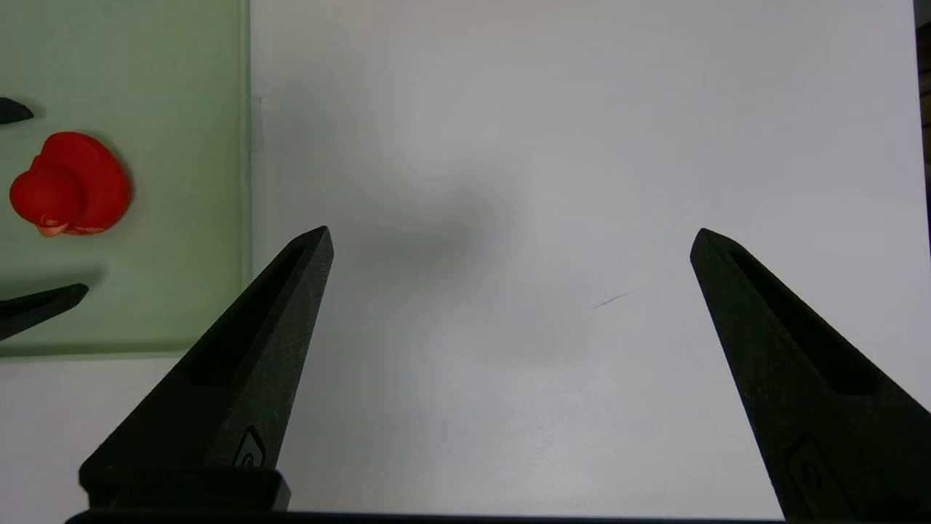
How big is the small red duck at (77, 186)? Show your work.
Real size ≈ 5.0 cm
Edges: (41, 232), (107, 149)
Size in the image = √((107 − 41)² + (232 − 149)²) = 106 px
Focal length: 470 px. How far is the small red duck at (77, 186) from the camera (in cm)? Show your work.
Distance from the camera = focal length × real size ÷ size in the image = 470 × 5.0 ÷ 106 = 22.2 cm
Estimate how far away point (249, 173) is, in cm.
26.1
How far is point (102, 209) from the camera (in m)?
0.236
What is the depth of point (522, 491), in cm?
26.3
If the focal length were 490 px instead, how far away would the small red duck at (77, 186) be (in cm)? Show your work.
Distance from the camera = focal length × real size ÷ size in the image = 490 × 5.0 ÷ 106 = 23.1 cm
